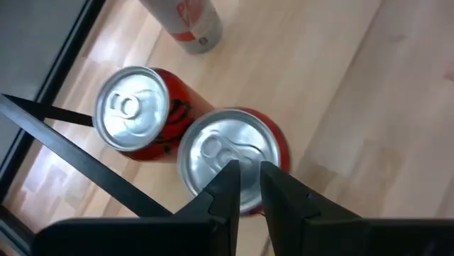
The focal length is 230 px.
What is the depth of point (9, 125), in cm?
38.7
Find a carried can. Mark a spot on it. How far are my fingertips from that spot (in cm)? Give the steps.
Where the fingertips would meet: at (250, 170), depth: about 11.0 cm
Carried can: at (149, 107), depth: about 13.8 cm
Forward = object depth - fingertip depth = 13.8 - 11.0 = 2.8 cm
Right of the fingertips: about -5.8 cm
Down from the fingertips: about -3.3 cm
Total distance = sqrt(forward^2 + right^2 + down^2) = sqrt(2.8^2 + (-5.8)^2 + (-3.3)^2) = 7.2 cm
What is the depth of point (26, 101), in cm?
16.9
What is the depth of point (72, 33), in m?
0.37
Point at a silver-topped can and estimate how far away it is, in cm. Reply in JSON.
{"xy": [229, 135], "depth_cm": 12.2}
